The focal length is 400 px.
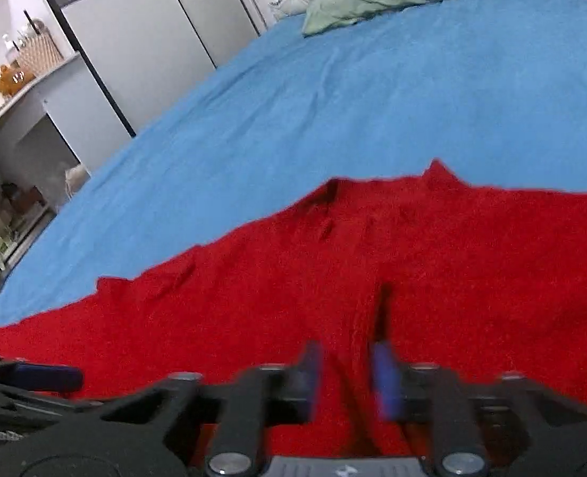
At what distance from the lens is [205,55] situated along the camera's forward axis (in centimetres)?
133.2

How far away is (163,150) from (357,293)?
0.596 metres

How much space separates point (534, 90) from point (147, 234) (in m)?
0.426

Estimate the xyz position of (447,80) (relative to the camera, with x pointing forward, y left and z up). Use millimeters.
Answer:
(405, -171, 185)

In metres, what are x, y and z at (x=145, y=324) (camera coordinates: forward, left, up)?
(0.259, 0.104, -0.058)

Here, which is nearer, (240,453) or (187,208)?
(240,453)

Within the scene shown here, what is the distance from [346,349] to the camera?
16.4cm

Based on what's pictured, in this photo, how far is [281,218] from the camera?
30.2 cm

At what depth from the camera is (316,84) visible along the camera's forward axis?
1.958 ft

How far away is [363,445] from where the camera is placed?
0.127 metres

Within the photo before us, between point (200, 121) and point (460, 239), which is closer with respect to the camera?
point (460, 239)

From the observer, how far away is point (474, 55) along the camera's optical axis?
17.29 inches

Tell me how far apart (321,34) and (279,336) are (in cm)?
94.9

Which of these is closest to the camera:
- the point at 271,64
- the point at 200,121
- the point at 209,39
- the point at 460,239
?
the point at 460,239

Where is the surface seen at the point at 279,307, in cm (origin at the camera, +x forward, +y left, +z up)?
(21.4, 0.8, -3.7)

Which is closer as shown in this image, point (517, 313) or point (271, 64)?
point (517, 313)

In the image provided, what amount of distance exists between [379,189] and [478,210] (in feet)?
0.271

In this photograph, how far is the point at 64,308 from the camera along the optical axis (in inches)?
14.57

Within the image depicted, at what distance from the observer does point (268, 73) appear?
0.835m

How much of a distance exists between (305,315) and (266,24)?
4.964 ft

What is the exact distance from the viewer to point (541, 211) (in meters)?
0.184

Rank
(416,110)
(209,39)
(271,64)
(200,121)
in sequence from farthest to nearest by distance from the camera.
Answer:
(209,39), (271,64), (200,121), (416,110)

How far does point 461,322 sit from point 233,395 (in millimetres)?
108
